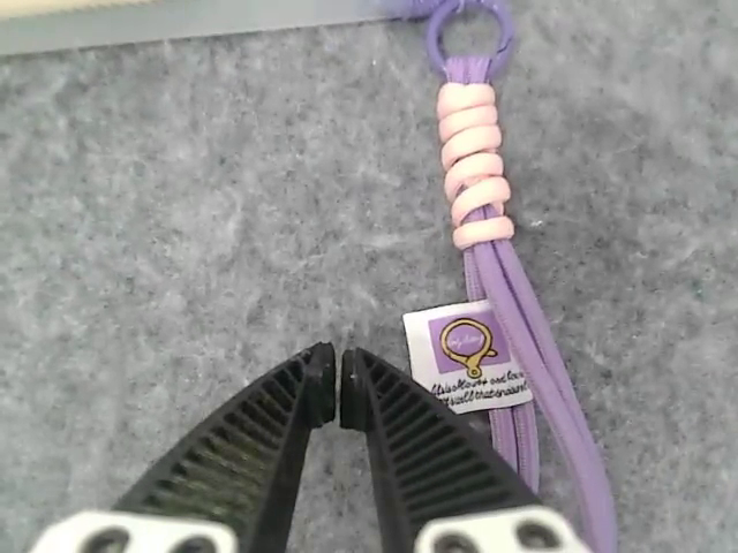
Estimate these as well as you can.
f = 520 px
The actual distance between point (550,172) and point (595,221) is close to 2 cm.
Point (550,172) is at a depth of 15 cm.
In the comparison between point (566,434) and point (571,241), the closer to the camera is point (566,434).
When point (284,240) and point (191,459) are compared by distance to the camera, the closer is point (191,459).
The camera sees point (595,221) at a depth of 15 cm.
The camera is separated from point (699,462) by 15 cm.
